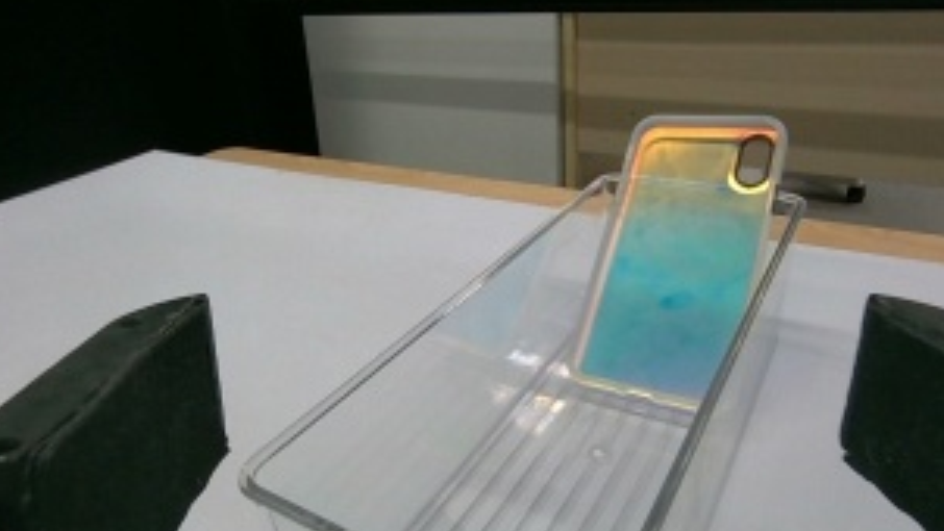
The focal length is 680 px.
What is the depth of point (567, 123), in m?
1.62
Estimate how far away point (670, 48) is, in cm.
143.3
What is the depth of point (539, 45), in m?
1.56
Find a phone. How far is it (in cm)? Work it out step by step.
Position in the image: (676, 273)
Endpoints: (644, 393), (720, 116)
Size in pixels = √((720 − 644)² + (393 − 116)²) = 287 px
True size ≈ 14.3 cm
Distance from the camera = focal length × true size / size in pixels = 680 × 14.3 / 287 = 33.9 cm
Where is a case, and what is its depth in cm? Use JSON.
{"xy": [489, 491], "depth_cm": 25.8}
